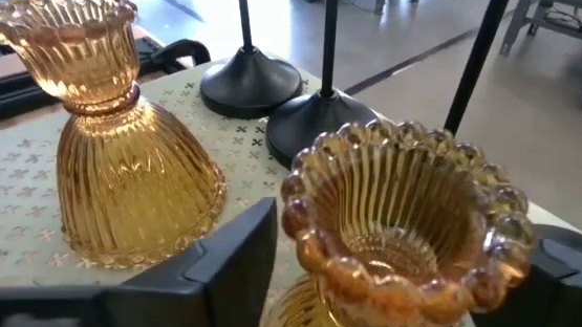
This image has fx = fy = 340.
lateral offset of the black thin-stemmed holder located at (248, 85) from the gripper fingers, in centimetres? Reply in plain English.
Lining my fingers up with the black thin-stemmed holder located at (248, 85) takes a sideways move of 6.3 centimetres to the left.
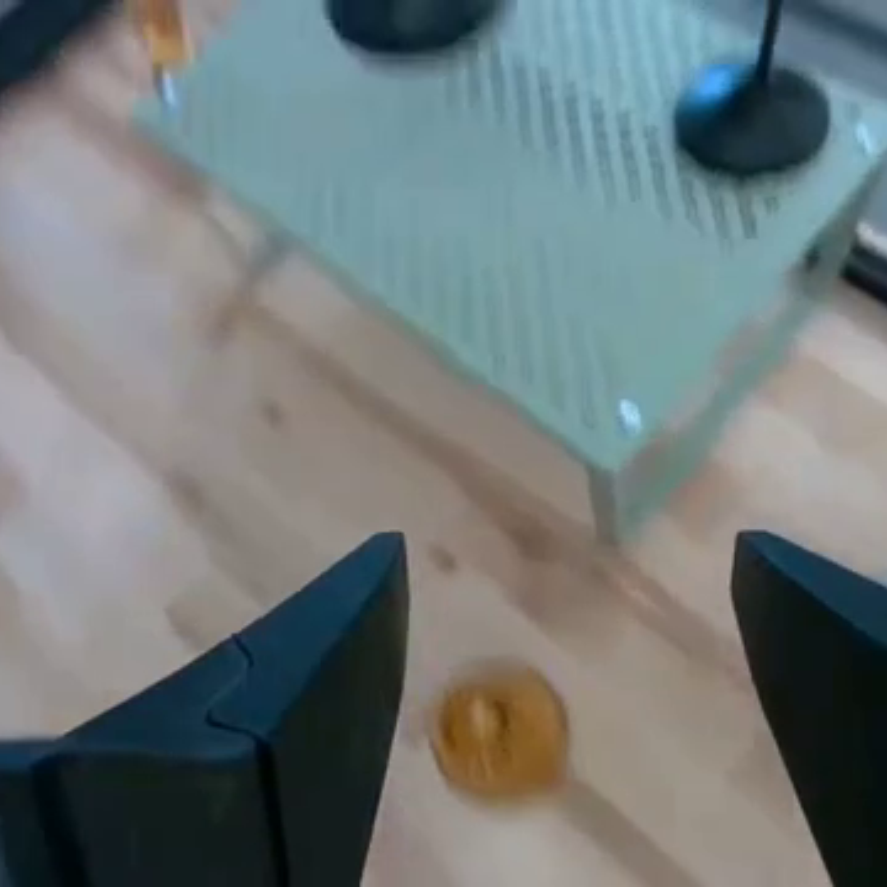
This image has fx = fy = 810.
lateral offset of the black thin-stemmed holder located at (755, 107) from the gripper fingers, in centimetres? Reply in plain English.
Lining my fingers up with the black thin-stemmed holder located at (755, 107) takes a sideways move of 9.4 centimetres to the right.
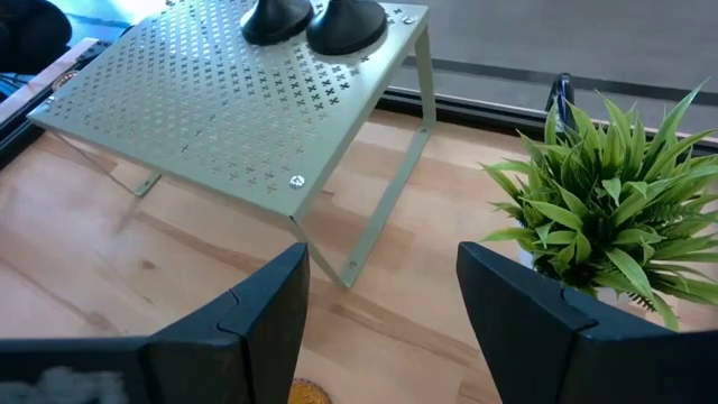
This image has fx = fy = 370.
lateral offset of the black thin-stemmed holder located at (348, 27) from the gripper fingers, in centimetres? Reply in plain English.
Lining my fingers up with the black thin-stemmed holder located at (348, 27) takes a sideways move of 1.5 centimetres to the left.
